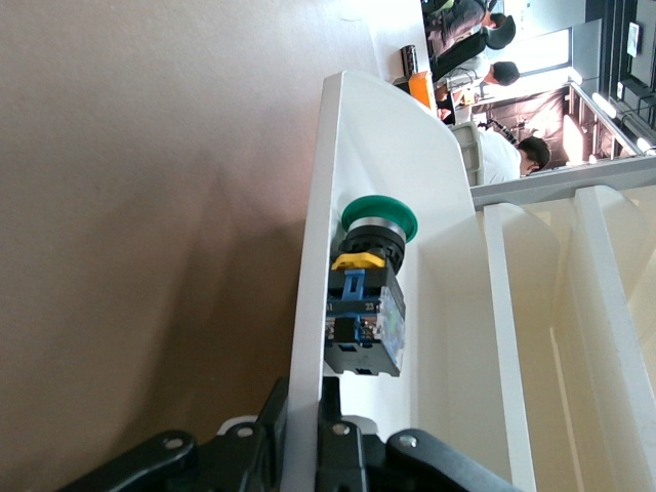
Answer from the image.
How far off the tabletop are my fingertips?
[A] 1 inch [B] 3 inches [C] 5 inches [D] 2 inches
B
